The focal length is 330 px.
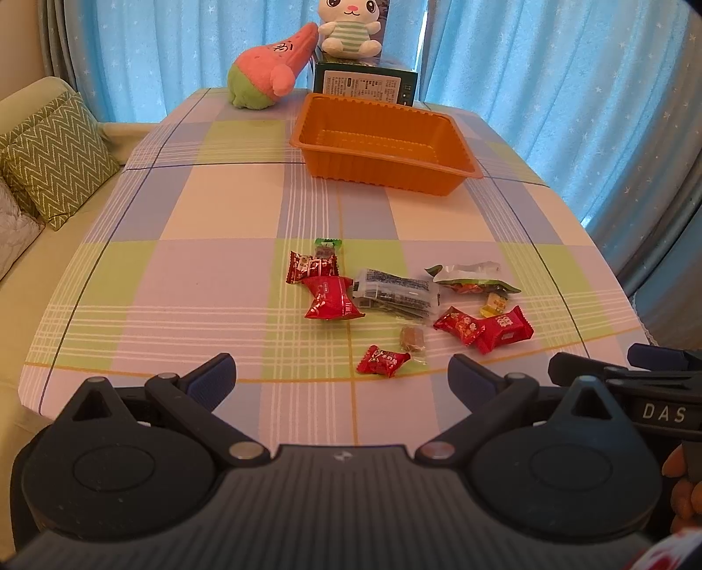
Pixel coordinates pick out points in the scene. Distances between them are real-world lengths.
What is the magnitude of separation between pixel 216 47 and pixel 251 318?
978 millimetres

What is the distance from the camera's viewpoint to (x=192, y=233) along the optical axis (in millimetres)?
371

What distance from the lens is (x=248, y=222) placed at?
0.395 m

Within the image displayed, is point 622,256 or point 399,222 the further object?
point 622,256

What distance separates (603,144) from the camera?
772 millimetres

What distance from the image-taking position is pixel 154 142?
510 mm

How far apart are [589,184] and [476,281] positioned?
96.8 cm

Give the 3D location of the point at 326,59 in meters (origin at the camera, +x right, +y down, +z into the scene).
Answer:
(-0.033, -0.431, 0.547)

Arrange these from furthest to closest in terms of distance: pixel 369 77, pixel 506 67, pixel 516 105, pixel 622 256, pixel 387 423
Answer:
pixel 622 256 → pixel 516 105 → pixel 506 67 → pixel 369 77 → pixel 387 423

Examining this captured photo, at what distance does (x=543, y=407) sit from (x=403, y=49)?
93.3 cm

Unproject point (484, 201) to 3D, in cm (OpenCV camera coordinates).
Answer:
(23.3, -12.4, 49.7)

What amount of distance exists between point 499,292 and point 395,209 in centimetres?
18.3

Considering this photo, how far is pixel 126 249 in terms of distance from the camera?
340mm

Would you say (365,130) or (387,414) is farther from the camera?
(365,130)

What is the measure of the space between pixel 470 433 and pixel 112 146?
142.3 centimetres

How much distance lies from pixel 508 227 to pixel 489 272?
14.1cm

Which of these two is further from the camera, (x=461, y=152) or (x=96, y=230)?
(x=461, y=152)

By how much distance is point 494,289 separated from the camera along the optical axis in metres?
0.345

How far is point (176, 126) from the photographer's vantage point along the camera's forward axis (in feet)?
1.840

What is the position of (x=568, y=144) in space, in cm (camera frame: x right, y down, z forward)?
(76.6, -45.1, 85.2)

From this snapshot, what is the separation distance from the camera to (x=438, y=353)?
0.304 m

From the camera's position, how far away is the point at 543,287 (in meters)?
0.381

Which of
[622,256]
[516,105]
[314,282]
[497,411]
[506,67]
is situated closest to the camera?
[497,411]
